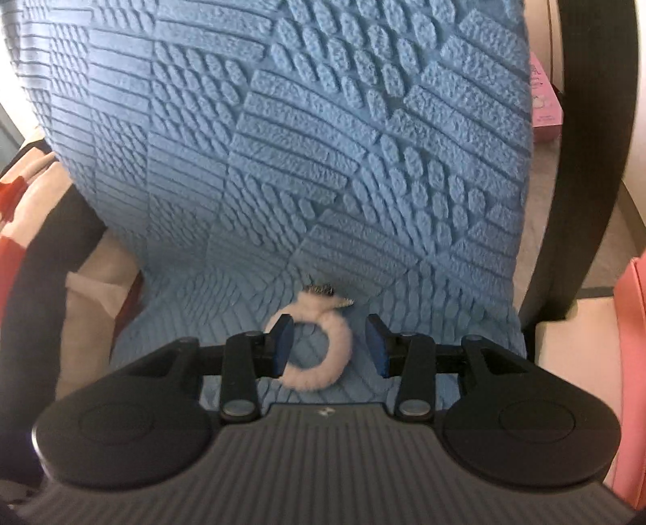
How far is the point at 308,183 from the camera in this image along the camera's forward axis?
14.5 cm

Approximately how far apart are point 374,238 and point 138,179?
0.557 ft

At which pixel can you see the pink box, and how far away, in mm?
(545, 101), 588 mm

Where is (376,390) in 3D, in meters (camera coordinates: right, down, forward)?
(0.026, 0.073, 0.154)

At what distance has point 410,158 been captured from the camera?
11.2 centimetres

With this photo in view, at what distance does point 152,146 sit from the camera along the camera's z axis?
15.4cm

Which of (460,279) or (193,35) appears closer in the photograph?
(193,35)

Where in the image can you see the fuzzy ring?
[323,347]

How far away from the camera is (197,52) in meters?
0.101

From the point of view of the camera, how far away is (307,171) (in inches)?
5.49

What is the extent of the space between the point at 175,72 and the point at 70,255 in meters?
0.230

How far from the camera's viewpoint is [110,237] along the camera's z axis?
0.256 metres

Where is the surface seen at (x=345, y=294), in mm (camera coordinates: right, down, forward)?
(10, 23, 195)

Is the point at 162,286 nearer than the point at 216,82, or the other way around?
the point at 216,82

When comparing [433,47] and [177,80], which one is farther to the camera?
[177,80]

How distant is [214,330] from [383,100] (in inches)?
7.69

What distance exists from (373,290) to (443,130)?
0.370 feet

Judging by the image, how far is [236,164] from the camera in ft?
0.488

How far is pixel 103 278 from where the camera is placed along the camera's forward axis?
9.51 inches
